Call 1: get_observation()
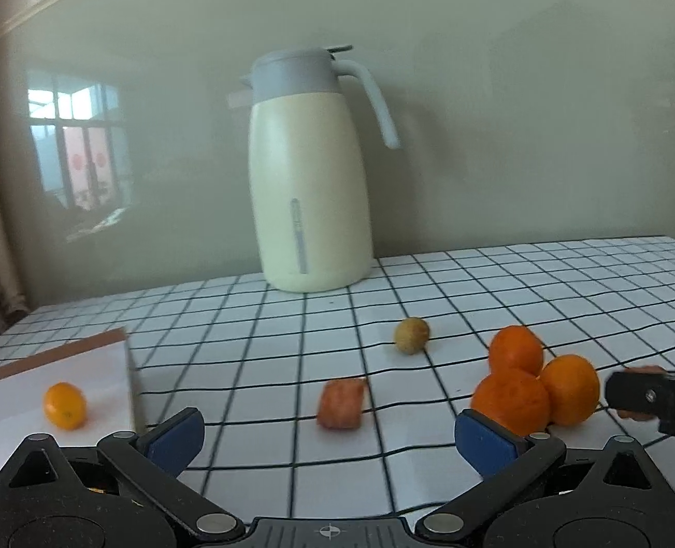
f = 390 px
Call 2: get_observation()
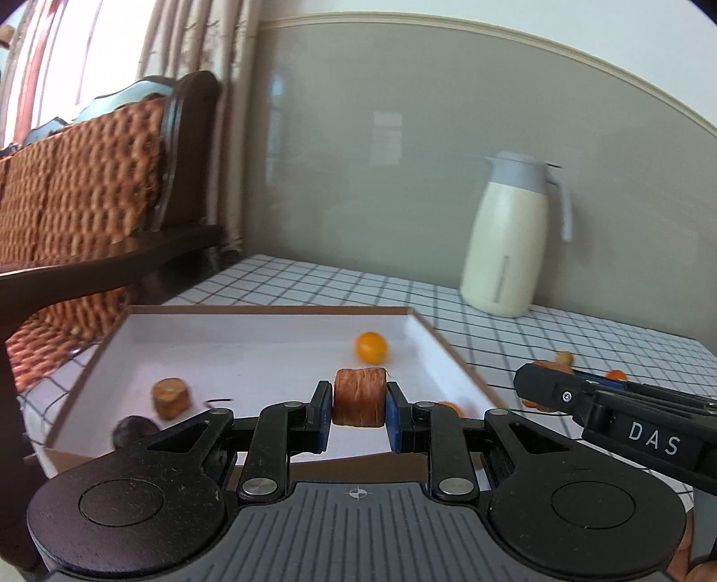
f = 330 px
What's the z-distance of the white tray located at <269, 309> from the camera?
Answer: about 35.1 centimeters
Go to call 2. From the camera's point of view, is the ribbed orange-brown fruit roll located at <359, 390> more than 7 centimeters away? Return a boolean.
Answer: true
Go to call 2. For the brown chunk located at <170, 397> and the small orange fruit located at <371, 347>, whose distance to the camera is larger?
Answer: the small orange fruit
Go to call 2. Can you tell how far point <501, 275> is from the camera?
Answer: about 49.4 centimeters
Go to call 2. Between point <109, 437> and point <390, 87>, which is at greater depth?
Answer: point <390, 87>
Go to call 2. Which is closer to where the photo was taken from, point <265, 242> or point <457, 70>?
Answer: point <457, 70>
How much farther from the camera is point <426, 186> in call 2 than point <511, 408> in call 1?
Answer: 44.3 centimeters
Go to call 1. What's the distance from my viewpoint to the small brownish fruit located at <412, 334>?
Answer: about 26.9 centimeters
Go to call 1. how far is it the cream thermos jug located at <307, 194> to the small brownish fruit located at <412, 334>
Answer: about 18.9 centimeters
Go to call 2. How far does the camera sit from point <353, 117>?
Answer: about 58.4 centimeters
